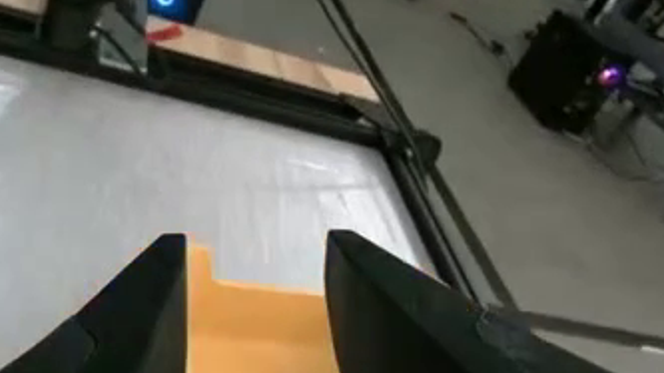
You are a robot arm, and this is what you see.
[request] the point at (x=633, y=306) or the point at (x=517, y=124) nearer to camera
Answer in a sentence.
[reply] Between the point at (x=633, y=306) and the point at (x=517, y=124), the lens is nearest to the point at (x=633, y=306).
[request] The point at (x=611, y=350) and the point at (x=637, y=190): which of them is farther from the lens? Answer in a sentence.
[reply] In this photo, of the point at (x=611, y=350) and the point at (x=637, y=190), the more distant one is the point at (x=637, y=190).
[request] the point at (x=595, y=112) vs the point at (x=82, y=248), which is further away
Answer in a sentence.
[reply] For the point at (x=595, y=112) versus the point at (x=82, y=248), the deeper object is the point at (x=595, y=112).
